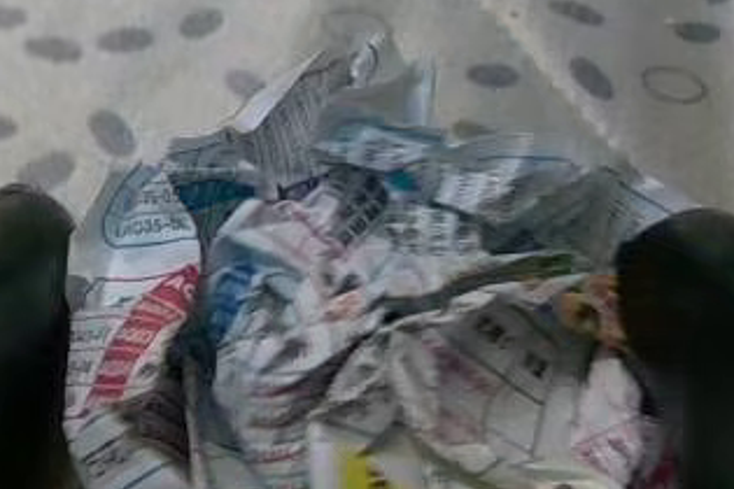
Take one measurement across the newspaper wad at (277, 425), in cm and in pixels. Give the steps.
True size ≈ 5.5 cm
Edges: (73, 452), (633, 380)
Size in pixels = √((633 - 73)² + (452 - 380)²) = 565 px
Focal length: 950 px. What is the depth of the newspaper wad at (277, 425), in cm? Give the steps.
Distance = focal length × true size / size in pixels = 950 × 5.5 / 565 = 9.2 cm
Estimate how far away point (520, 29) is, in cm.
14.8
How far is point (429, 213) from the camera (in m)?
0.102
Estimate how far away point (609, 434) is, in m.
0.091
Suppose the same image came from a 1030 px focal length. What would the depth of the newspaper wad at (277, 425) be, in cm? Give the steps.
Distance = focal length × true size / size in pixels = 1030 × 5.5 / 565 = 10.0 cm
